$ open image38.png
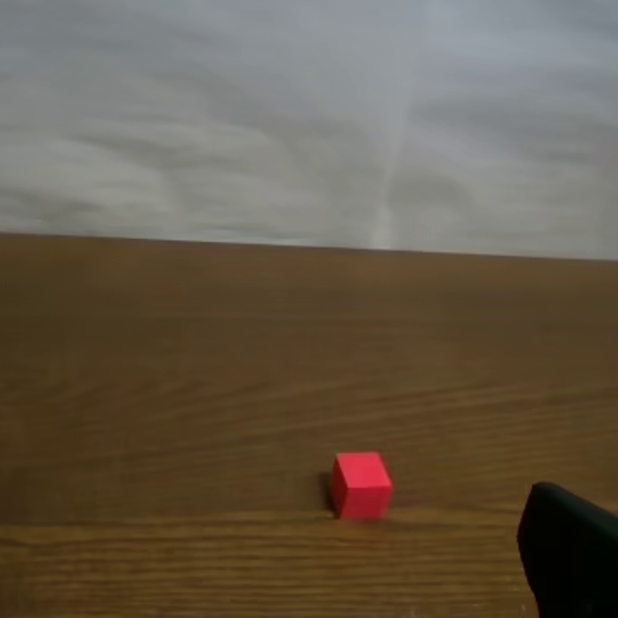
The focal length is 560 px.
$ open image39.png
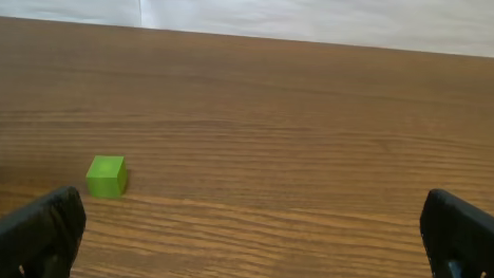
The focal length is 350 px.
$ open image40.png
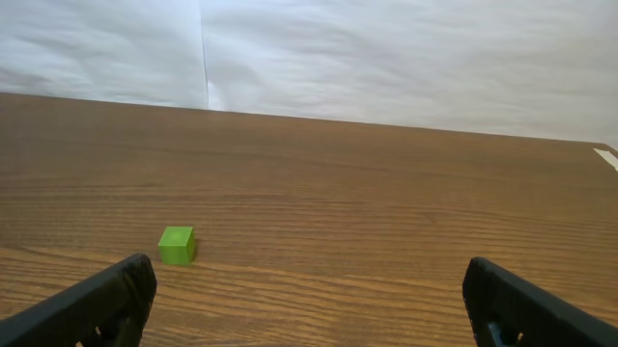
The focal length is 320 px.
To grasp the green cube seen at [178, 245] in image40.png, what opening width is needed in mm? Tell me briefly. Around 33 millimetres, I'd say.
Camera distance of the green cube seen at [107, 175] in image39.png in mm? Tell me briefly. Estimated at 299 millimetres.
